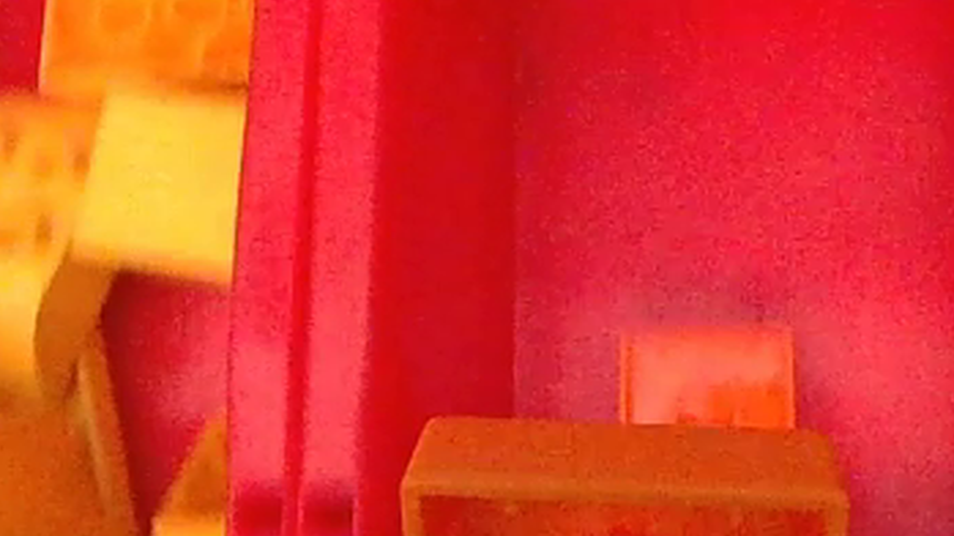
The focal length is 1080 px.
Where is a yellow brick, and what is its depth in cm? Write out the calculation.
Position in the image: (162, 184)
Edge pixels: (150, 270), (168, 93)
Span in pixels = √((168 - 150)² + (270 - 93)²) = 178 px
Actual span ≈ 3.3 cm
Depth = focal length · actual span / span in pixels = 1080 · 3.3 / 178 = 20.0 cm
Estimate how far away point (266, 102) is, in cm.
14.7
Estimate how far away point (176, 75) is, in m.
0.209
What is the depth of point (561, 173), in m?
0.218
